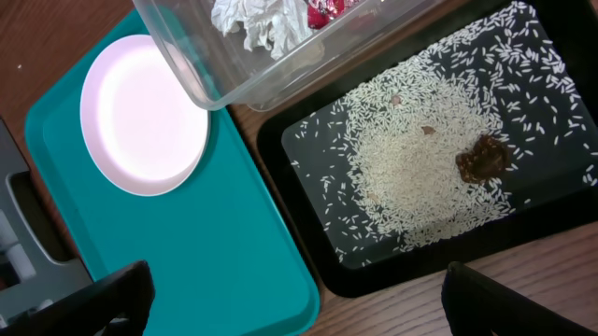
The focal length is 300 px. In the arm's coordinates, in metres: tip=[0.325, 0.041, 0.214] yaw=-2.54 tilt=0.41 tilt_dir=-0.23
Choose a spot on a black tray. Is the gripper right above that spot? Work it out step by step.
Black tray: at (551, 207)
Spot straight below the gripper: (358, 174)
Gap right in the image ≈ 0.163 m
Gap up in the image ≈ -0.019 m
Image right, in the arm's axes = (cos(yaw), sin(yaw)) = (cos(-2.54), sin(-2.54)) = (-0.824, -0.566)
Image up, in the arm's axes = (-sin(yaw), cos(yaw)) = (0.566, -0.824)
Move = gap right × image right + gap up × image up = 0.163 × (-0.824, -0.566) + (-0.019) × (0.566, -0.824) = (-0.145, -0.077) m
New position = tip + move = (0.325, 0.041) + (-0.145, -0.077) = (0.180, -0.036) m
Length of the move = √((-0.145)² + (-0.077)²) = 0.164 m
Lined up (within 0.02 m)? 0.164 ≥ 0.02, so no
